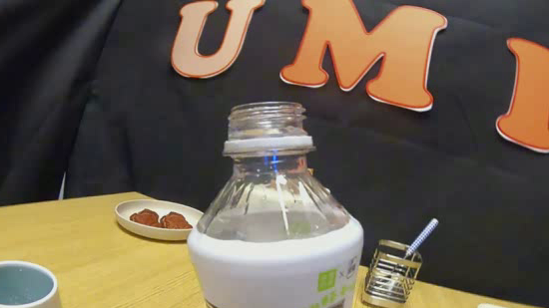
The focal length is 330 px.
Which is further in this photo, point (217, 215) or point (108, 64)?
point (108, 64)

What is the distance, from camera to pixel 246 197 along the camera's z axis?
0.307 ft

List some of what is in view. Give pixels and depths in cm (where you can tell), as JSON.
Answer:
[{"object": "small plate", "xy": [157, 219], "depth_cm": 52.5}, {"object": "wire holder", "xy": [391, 274]}, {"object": "clear plastic bottle", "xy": [275, 289]}]

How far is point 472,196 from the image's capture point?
1.771 ft

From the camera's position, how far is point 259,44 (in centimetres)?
72.6

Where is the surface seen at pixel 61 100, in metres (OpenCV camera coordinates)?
(-0.673, -0.232, 0.878)

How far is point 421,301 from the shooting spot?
1.369ft

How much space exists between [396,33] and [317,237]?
0.663m

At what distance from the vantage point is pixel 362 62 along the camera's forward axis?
629 millimetres

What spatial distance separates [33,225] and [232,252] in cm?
48.7

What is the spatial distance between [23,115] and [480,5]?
1238 millimetres

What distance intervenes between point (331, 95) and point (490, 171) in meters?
0.359

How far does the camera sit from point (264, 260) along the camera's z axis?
0.256 feet

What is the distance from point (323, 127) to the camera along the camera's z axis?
0.651 meters

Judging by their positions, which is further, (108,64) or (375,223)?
(108,64)

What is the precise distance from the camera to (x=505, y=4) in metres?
0.541

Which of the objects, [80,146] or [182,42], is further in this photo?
[80,146]

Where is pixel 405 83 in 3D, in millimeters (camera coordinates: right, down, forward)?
(252, -169, 596)
